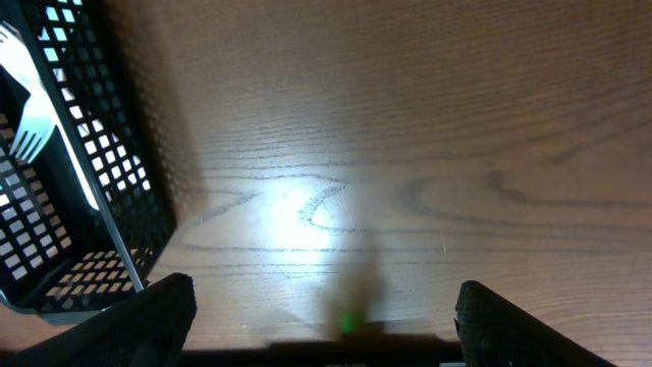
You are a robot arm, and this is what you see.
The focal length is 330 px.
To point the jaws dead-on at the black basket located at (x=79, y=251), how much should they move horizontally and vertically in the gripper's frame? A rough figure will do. Left: 25 centimetres / down: 13 centimetres
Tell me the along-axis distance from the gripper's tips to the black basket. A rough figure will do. 20 centimetres
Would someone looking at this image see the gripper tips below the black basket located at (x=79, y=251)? Yes
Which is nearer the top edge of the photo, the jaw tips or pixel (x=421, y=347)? The jaw tips
